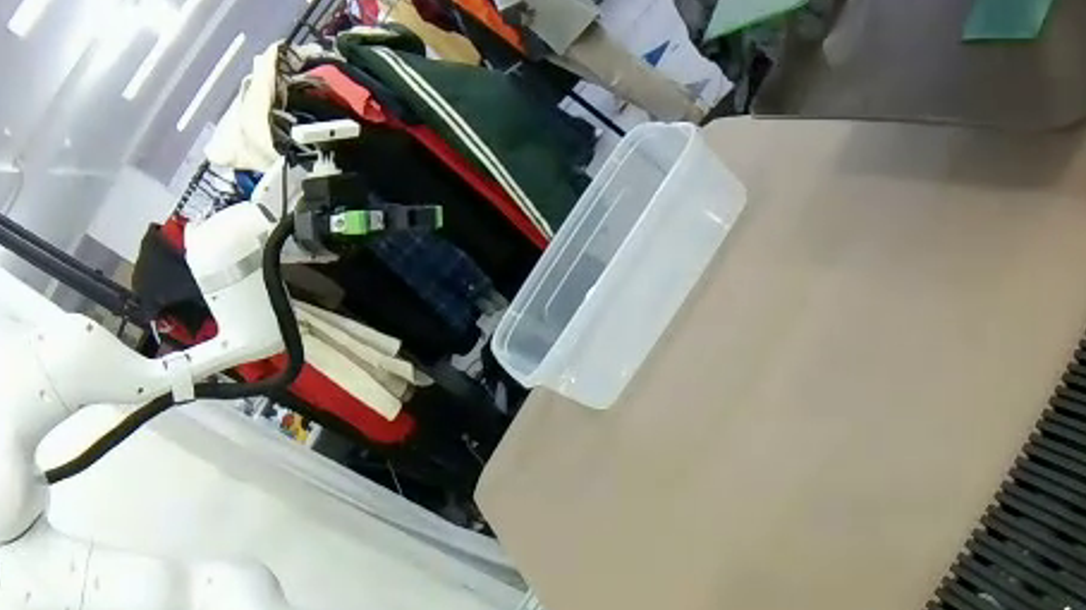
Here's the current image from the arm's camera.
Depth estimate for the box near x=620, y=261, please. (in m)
Maybe 0.851 metres.
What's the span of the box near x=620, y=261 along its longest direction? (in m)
Somewhere around 0.297 metres.
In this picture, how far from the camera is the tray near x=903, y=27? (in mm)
About 663 millimetres.
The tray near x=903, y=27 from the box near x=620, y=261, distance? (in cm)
The distance is about 35.4 centimetres.
